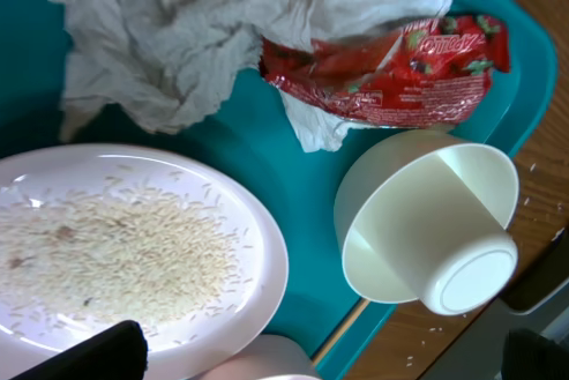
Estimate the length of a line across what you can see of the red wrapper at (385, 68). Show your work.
Actual size ≈ 4.4 cm
Opposite edges: (382, 36), (392, 125)
Size in the image = √((392 − 382)² + (125 − 36)²) = 90 px
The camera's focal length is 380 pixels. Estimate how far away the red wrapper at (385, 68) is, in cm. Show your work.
Distance = focal length × actual size / size in the image = 380 × 4.4 / 90 = 18.6 cm
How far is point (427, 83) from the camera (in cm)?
20.0
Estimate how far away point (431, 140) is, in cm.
20.2
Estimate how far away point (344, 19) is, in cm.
16.7
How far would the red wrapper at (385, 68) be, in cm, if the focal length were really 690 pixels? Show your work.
Distance = focal length × actual size / size in the image = 690 × 4.4 / 90 = 33.7 cm
